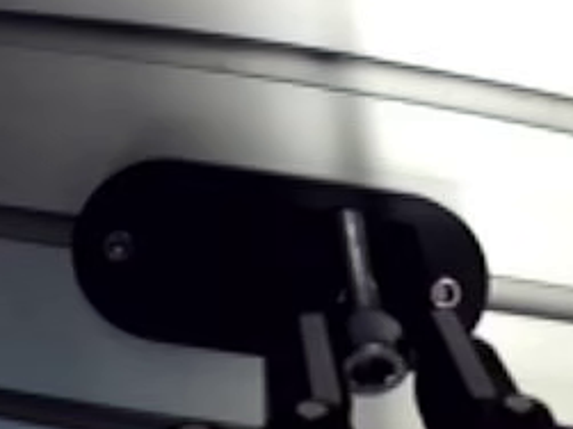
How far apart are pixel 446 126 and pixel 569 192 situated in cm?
3.9

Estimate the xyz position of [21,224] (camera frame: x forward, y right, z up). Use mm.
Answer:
(223, -69, -2)

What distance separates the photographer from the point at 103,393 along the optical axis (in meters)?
0.226

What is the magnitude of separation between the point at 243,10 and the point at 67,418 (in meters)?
0.119

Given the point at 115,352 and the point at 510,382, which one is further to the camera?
the point at 115,352

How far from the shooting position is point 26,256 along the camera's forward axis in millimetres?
220

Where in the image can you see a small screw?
(446, 293)

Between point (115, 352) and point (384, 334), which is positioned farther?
point (115, 352)

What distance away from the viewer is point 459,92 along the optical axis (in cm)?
22.6

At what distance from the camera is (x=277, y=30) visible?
0.707 ft

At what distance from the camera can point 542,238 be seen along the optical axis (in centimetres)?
22.8

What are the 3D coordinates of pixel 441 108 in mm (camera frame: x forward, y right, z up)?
(222, 40, 27)

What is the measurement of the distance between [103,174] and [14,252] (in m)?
0.031

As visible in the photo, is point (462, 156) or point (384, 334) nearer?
point (384, 334)

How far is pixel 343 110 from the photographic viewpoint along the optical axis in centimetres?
22.0

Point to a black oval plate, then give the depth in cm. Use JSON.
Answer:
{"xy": [174, 258], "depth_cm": 21.0}

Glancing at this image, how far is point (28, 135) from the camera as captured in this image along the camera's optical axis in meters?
0.216

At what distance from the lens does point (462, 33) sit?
218 mm

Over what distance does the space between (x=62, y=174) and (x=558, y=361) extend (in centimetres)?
14.3
